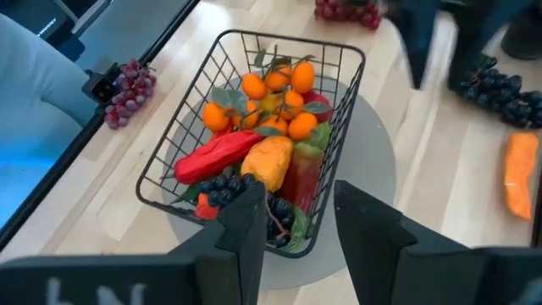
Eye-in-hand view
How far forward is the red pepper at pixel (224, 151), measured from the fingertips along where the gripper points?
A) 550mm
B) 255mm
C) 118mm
B)
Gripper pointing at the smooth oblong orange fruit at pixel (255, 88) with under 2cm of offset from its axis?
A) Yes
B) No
B)
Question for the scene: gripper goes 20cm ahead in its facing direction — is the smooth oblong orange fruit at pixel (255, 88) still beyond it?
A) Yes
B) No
A)
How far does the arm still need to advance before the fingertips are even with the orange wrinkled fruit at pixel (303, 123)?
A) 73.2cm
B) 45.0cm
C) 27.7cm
C)
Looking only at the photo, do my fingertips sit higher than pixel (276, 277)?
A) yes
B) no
A)
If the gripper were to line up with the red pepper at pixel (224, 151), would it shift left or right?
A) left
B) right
A)
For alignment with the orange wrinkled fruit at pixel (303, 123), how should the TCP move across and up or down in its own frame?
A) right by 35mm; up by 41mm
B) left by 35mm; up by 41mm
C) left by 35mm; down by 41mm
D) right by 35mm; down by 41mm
D)
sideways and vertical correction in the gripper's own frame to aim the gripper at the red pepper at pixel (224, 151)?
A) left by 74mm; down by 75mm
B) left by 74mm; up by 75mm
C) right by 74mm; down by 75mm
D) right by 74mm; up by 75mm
A)
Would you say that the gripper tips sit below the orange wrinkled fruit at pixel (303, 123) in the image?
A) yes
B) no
A)
